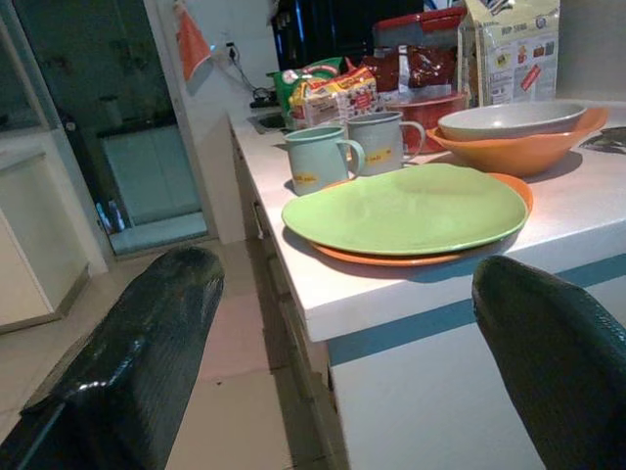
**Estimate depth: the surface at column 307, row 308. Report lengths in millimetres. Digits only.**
290

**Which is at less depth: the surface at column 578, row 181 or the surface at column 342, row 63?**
surface at column 578, row 181

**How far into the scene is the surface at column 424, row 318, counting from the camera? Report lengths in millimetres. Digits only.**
342

